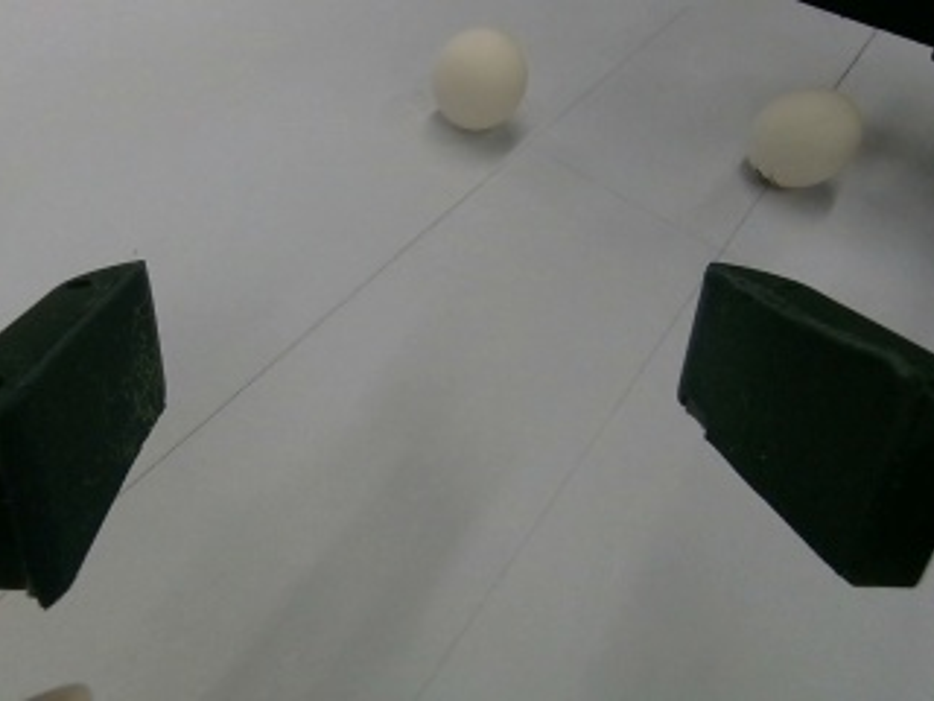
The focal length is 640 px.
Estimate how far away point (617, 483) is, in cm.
18.3
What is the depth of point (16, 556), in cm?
6.0
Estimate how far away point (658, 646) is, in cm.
15.7
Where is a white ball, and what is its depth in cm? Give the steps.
Location: (483, 65)
Edge pixels: (433, 80), (526, 80)
Apparent span = 526 − 433 = 93 px
Physical span ≈ 3.8 cm
Distance from the camera = focal length × physical span ÷ apparent span = 640 × 3.8 ÷ 93 = 26.2 cm
